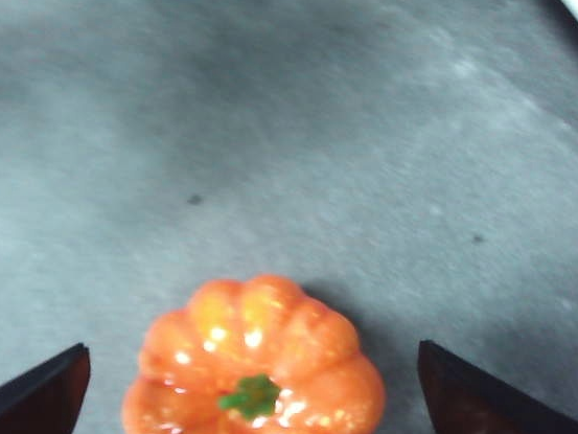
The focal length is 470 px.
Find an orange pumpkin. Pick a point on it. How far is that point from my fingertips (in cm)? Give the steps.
Where the fingertips would meet: pixel (257, 357), depth: about 12.3 cm
Orange pumpkin: pixel (256, 397), depth: about 13.6 cm
Forward = object depth - fingertip depth = 13.6 - 12.3 = 1.3 cm
Right of the fingertips: about 0.0 cm
Down from the fingertips: about 1.5 cm
Total distance = sqrt(forward^2 + right^2 + down^2) = sqrt(1.3^2 + 0.0^2 + 1.5^2) = 2.0 cm
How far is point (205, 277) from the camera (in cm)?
19.6
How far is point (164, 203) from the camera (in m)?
0.205
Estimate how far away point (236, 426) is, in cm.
13.6
